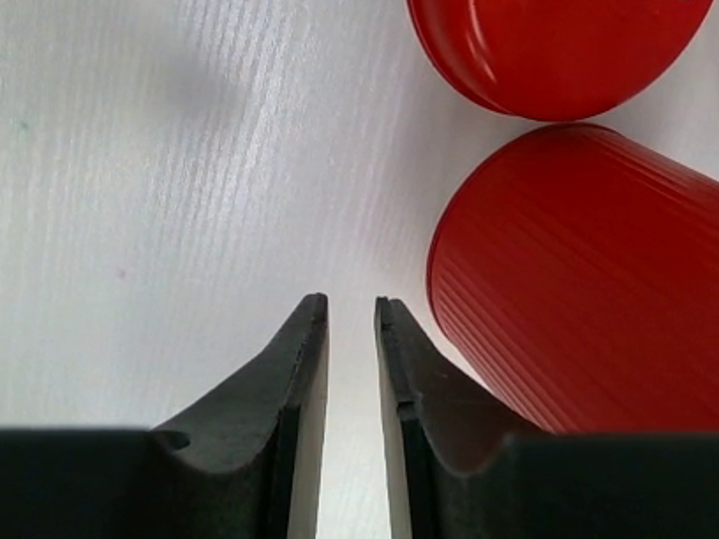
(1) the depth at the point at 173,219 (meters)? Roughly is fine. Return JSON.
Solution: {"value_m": 0.21}
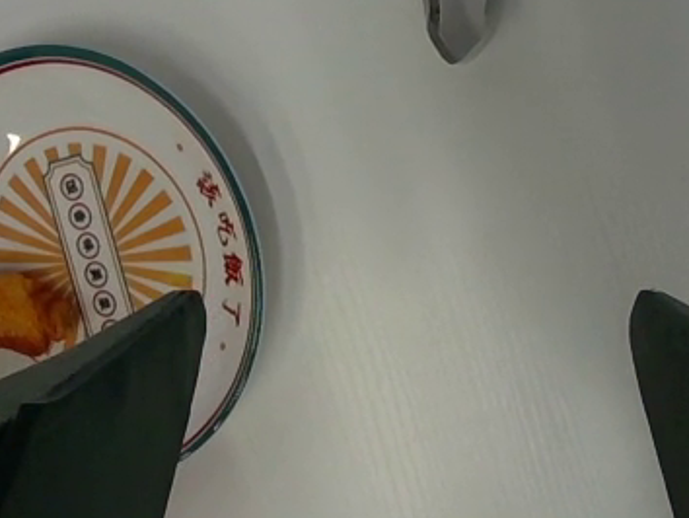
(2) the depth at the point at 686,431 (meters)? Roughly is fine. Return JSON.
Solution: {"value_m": 0.12}
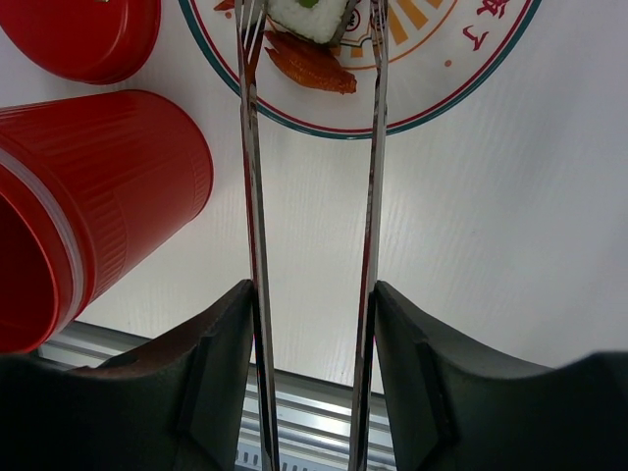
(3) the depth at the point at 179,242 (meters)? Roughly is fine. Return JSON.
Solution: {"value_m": 0.31}
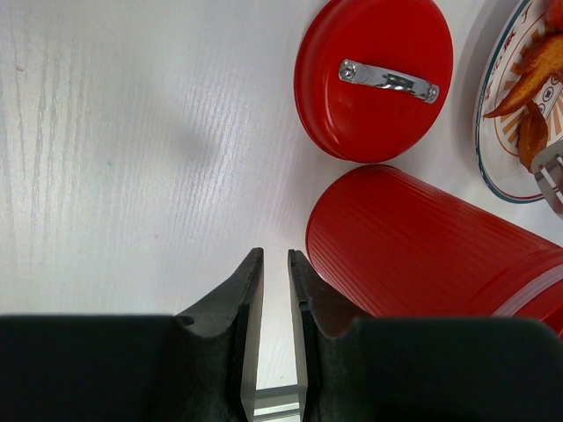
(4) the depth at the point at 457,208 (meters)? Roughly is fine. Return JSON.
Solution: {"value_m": 0.19}
